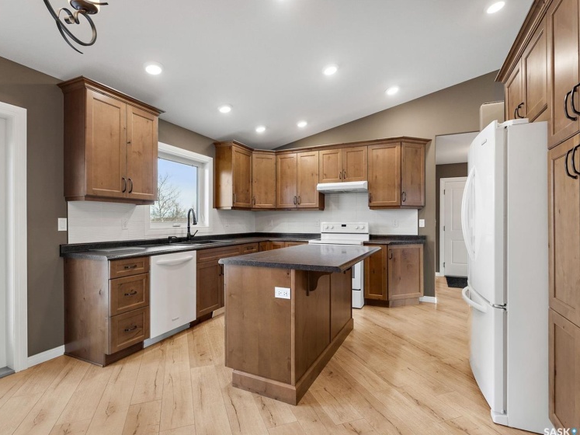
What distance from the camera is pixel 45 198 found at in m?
2.48

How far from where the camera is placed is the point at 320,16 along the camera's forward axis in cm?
259

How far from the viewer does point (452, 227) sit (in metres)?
6.46

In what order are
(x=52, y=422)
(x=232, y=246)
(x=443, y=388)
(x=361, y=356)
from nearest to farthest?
(x=52, y=422) < (x=443, y=388) < (x=361, y=356) < (x=232, y=246)

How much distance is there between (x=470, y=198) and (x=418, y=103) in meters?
2.83

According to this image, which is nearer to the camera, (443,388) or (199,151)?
(443,388)

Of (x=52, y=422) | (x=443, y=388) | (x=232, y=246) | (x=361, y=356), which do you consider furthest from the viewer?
(x=232, y=246)

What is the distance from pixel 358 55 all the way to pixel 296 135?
212 centimetres

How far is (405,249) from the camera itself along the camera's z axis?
436 cm

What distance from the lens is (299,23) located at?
263 centimetres

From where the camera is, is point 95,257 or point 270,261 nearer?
point 270,261

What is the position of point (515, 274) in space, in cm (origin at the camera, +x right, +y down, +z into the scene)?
(128, 33, 180)

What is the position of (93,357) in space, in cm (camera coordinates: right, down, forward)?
(-164, 117, 248)

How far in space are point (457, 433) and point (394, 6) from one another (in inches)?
123

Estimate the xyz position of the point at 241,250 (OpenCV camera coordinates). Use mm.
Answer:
(-680, 461, 4237)

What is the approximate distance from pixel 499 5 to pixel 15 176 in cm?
442

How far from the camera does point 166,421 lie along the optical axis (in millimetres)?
1779

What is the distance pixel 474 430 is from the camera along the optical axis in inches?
69.6

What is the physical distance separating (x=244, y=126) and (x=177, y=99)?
1.25 meters

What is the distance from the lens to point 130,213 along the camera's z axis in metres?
3.27

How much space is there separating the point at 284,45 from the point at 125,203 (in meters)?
2.22

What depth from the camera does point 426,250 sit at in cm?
455
